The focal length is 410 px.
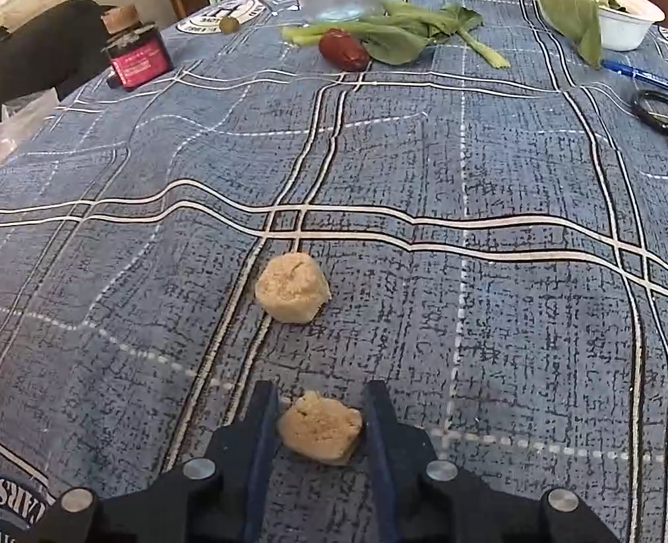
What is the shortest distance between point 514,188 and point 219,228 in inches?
5.16

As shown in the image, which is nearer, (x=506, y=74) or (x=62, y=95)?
(x=506, y=74)

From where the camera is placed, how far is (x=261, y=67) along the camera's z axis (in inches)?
11.83

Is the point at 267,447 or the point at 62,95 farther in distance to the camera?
the point at 62,95

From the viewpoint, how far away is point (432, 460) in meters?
0.08

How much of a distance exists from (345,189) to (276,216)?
0.112ft

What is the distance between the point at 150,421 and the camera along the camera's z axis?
124 mm

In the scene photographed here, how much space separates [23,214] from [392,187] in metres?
0.27

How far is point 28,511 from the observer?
106 mm

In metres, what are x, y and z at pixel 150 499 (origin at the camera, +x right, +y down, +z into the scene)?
(-0.034, 0.043, 0.062)

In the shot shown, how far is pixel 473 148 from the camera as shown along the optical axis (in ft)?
0.57

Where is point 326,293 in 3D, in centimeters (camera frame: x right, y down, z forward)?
(-0.3, 0.8, 14.6)

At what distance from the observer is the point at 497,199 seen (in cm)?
15.8

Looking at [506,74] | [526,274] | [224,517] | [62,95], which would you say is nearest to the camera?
[224,517]

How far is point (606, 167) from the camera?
0.16 m

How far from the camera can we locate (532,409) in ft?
0.37

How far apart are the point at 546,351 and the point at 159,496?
4.84 inches

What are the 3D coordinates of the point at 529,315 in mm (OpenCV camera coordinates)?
(70, 15, 133)

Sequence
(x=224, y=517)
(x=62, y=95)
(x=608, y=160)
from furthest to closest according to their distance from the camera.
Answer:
1. (x=62, y=95)
2. (x=608, y=160)
3. (x=224, y=517)

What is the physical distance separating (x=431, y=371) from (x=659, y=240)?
0.422 feet

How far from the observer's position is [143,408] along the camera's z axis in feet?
0.42

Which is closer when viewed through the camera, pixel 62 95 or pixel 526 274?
pixel 526 274

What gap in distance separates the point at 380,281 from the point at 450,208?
0.153ft
